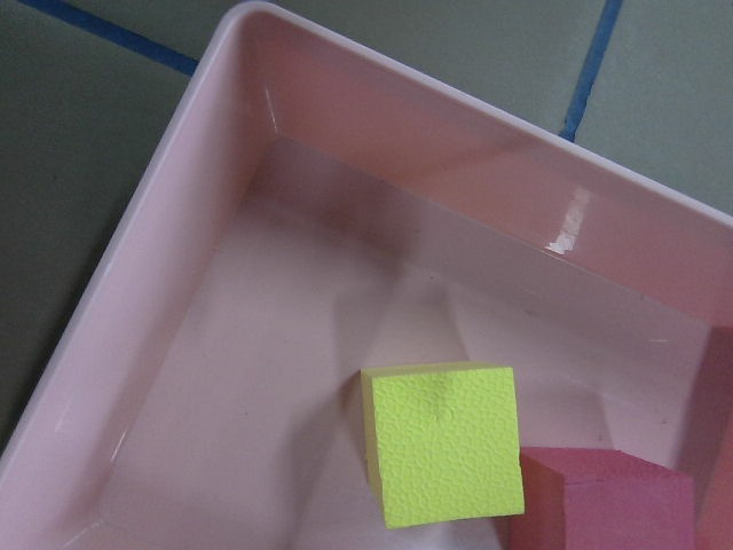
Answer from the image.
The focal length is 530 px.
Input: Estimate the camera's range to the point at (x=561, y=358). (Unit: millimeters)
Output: around 298 mm
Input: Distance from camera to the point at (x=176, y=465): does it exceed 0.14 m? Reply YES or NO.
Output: YES
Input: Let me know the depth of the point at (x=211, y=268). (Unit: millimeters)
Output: around 284 mm
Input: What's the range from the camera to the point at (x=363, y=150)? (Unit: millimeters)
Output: around 278 mm
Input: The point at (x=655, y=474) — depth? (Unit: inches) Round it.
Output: around 9 in
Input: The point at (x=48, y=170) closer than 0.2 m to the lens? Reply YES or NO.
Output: NO
